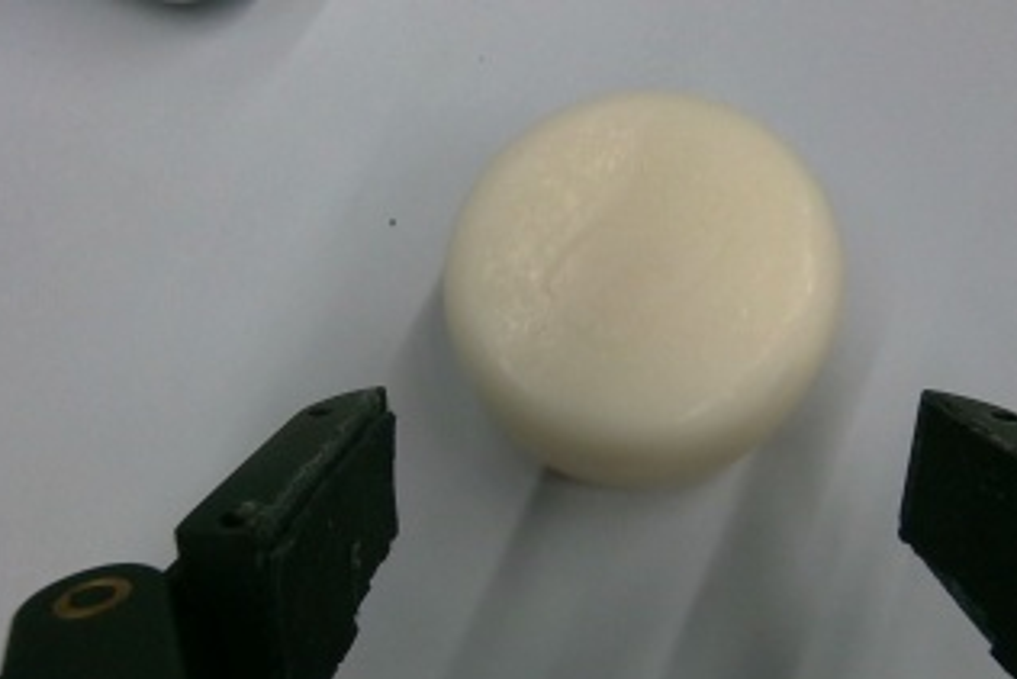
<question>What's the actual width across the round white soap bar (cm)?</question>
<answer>It's about 6.3cm across.</answer>
